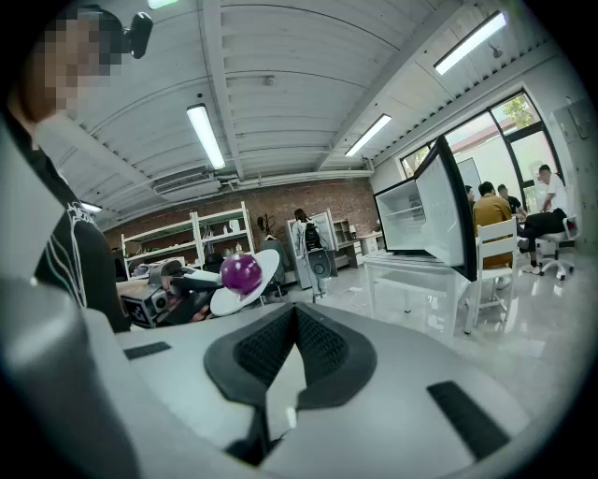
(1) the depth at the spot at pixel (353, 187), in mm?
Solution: Around 4151 millimeters.
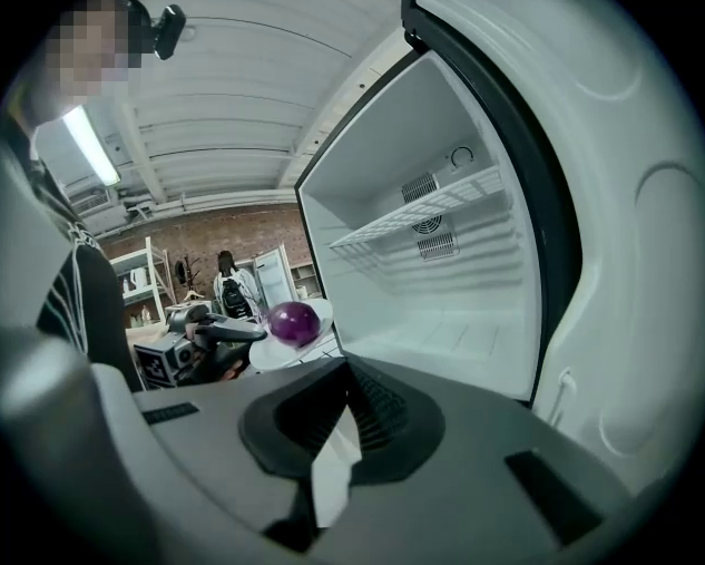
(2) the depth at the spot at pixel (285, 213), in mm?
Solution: Around 2995 millimeters.
